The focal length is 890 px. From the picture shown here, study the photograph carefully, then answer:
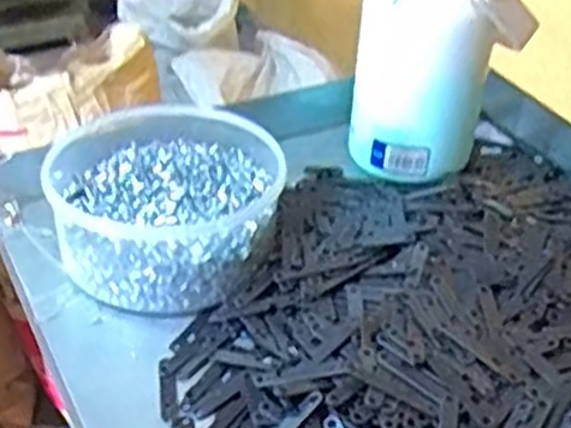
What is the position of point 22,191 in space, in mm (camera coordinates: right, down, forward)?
(-191, -16, 636)

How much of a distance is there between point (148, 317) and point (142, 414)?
79mm

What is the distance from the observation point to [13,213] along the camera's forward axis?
2.083ft

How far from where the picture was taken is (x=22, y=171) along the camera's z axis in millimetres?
629

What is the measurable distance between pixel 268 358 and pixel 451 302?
4.29 inches

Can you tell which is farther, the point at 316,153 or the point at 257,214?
the point at 316,153

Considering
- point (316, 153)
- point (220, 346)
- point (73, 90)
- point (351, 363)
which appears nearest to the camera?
point (351, 363)

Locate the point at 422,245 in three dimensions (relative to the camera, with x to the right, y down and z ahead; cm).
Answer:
(8.4, 2.0, 56.1)

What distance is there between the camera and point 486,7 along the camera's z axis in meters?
0.596

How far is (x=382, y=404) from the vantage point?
0.446 metres

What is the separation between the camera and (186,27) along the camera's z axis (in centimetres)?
231.0

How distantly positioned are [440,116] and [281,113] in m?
0.135

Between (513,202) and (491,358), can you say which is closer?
(491,358)

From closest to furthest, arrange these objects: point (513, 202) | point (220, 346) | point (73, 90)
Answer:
point (220, 346)
point (513, 202)
point (73, 90)

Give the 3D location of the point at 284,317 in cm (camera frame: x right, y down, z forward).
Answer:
(-0.1, 6.1, 52.3)

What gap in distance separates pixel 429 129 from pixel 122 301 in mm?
253

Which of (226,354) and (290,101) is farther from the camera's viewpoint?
(290,101)

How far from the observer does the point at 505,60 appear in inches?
69.85

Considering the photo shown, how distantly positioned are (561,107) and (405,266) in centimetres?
132.7

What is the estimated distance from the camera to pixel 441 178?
668 millimetres

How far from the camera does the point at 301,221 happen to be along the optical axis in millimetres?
609

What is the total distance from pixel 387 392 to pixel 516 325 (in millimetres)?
96

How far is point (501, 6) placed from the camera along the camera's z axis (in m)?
0.605
